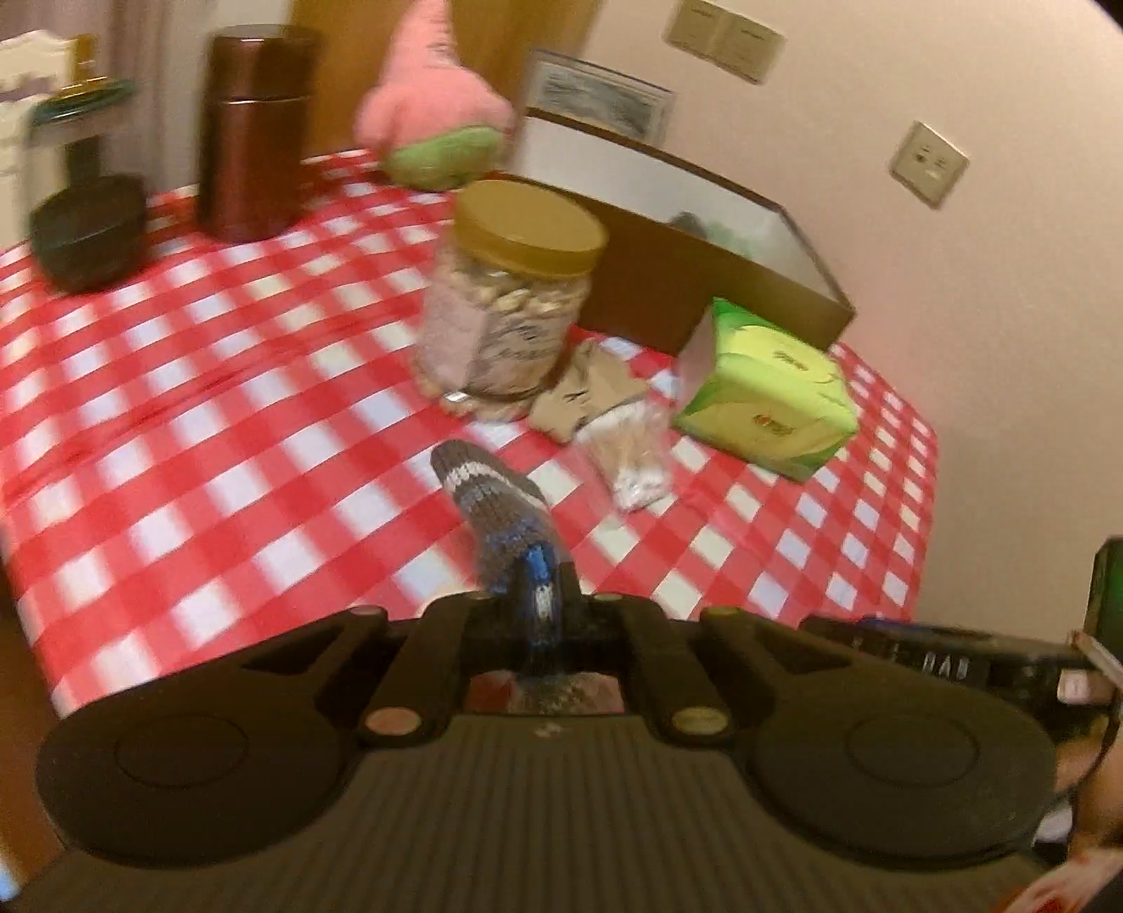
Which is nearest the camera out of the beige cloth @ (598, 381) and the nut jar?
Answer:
The nut jar, I think.
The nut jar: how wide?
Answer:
About 9.0 cm, judging by the image.
